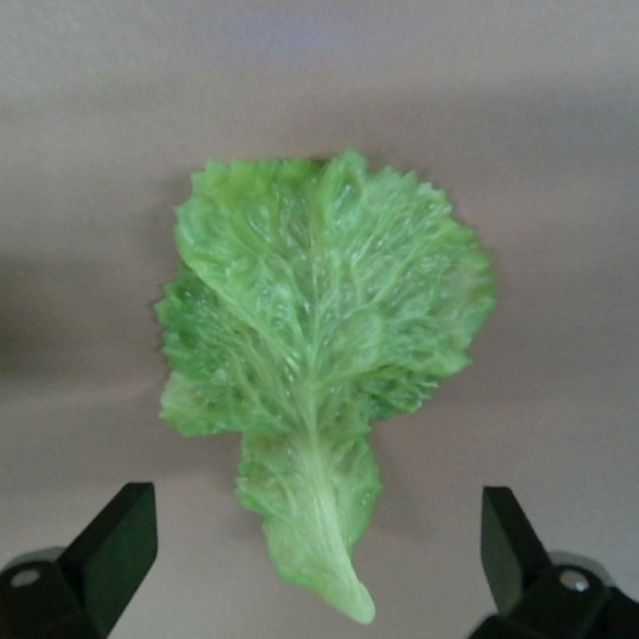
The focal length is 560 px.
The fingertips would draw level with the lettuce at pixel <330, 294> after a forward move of 3.0 cm.
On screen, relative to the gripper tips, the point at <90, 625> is lower.
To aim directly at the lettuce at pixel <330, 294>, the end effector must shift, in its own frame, up.
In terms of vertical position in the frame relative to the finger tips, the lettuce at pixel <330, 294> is further up.
